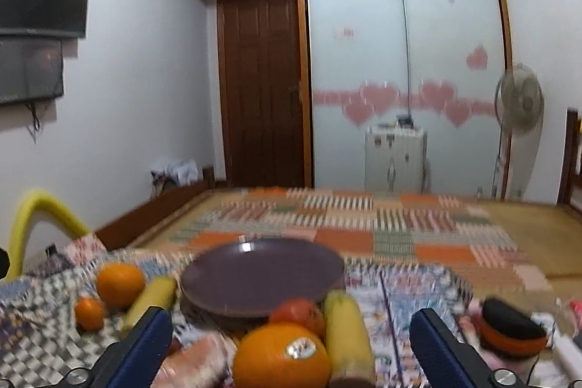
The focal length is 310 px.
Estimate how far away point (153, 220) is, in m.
1.086
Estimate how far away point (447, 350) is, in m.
0.081
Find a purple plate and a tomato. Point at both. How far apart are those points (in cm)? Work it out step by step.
Purple plate: at (237, 280), depth ≈ 37.1 cm
Tomato: at (302, 312), depth ≈ 24.5 cm
Gap in the image plane ≈ 7.2 cm
Depth gap = 37.1 − 24.5 = 12.6 cm
Total distance = √(gap in the image plane² + depth gap²) = √(7.2² + 12.6²) = 14.5 cm
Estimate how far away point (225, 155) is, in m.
2.987
